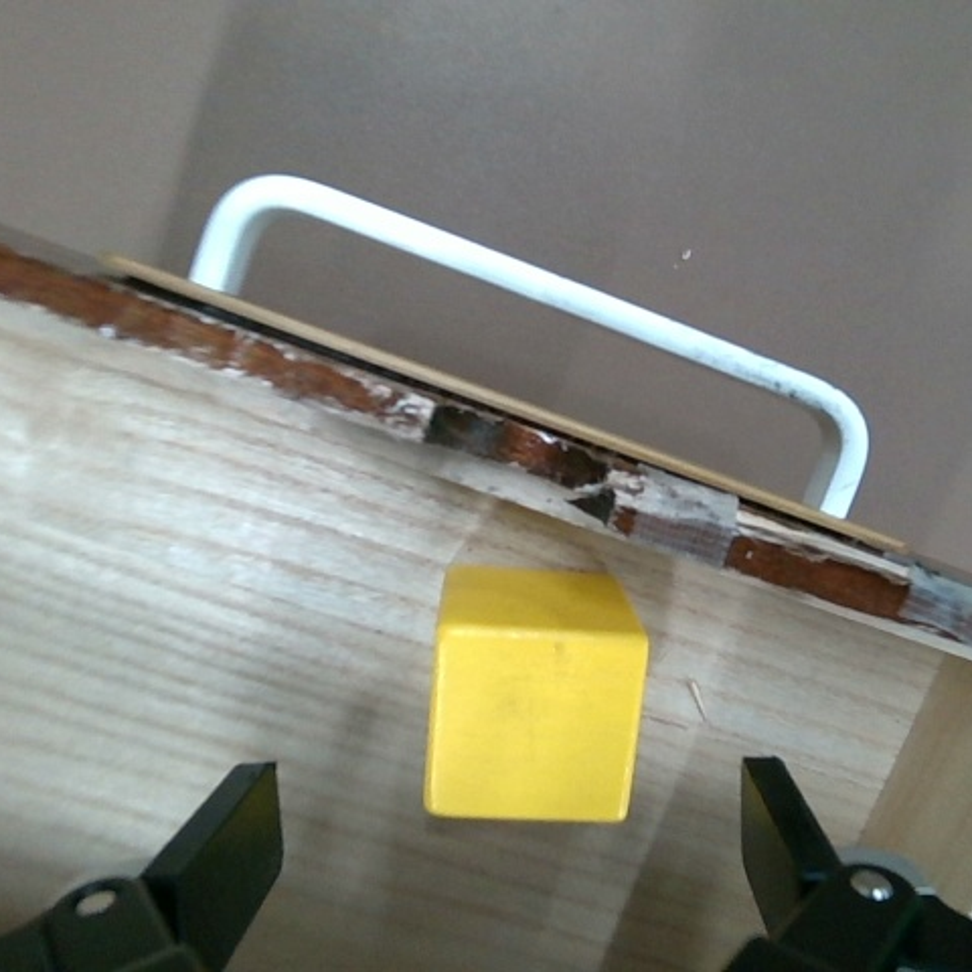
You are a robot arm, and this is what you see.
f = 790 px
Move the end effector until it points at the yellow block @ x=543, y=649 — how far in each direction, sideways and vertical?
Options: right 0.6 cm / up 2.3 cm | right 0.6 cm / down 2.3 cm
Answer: right 0.6 cm / up 2.3 cm
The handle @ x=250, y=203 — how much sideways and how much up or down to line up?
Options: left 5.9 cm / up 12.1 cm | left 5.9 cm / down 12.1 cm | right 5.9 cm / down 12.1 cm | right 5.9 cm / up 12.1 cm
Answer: left 5.9 cm / up 12.1 cm
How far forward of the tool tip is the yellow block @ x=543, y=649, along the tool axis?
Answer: 1.2 cm
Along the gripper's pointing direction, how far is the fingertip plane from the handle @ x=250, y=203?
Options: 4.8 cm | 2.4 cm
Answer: 2.4 cm
